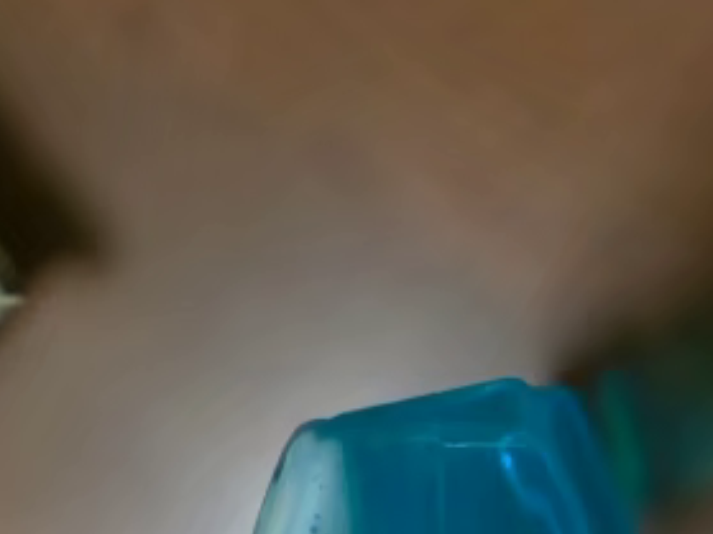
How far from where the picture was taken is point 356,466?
3.46 inches

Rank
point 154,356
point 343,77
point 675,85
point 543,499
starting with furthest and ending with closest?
point 154,356 > point 343,77 > point 675,85 > point 543,499

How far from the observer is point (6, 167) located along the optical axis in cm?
30.4

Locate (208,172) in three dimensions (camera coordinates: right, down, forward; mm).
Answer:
(-46, -29, 270)

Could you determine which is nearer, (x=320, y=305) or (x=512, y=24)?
(x=512, y=24)

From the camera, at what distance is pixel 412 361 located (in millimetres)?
243

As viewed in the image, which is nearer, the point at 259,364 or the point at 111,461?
the point at 259,364

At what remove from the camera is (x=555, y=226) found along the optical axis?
0.739 ft

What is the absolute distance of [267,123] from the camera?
261mm

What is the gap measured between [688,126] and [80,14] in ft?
0.650

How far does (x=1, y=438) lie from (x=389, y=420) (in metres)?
0.258

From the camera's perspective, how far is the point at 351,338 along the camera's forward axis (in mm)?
251

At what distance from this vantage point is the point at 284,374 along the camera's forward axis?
0.261m

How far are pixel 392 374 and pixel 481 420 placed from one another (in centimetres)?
15.4

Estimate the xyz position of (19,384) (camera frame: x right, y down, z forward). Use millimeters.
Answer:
(-121, 43, 306)

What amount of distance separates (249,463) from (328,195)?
9.0 cm

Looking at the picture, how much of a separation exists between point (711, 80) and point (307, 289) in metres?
0.128

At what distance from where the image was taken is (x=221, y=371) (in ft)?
0.886

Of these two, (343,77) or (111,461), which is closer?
(343,77)

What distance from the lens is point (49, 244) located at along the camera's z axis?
0.297 meters

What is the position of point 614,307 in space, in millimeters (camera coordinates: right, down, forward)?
(70, 11, 219)

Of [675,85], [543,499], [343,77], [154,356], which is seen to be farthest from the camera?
[154,356]

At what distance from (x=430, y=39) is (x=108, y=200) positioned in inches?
4.79
